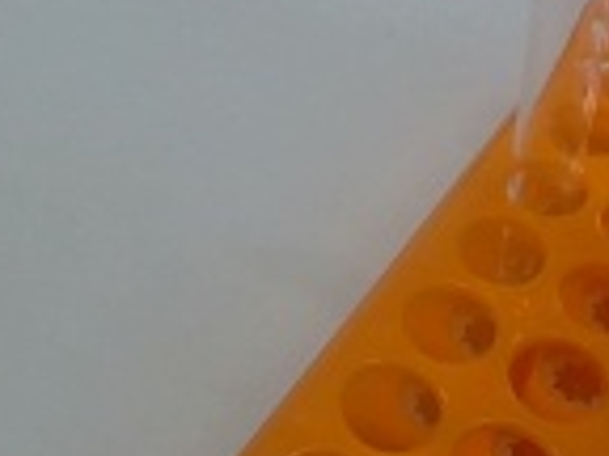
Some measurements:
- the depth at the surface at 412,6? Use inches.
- About 13 in from the camera.
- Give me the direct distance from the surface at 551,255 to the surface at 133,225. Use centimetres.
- The distance is about 12 cm.
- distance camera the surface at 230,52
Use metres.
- The camera is 0.32 m from the surface at 230,52.
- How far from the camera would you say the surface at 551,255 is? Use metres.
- 0.20 m, roughly.
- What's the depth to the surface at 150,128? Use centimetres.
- The surface at 150,128 sits about 30 cm away.
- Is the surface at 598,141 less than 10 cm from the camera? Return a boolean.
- False
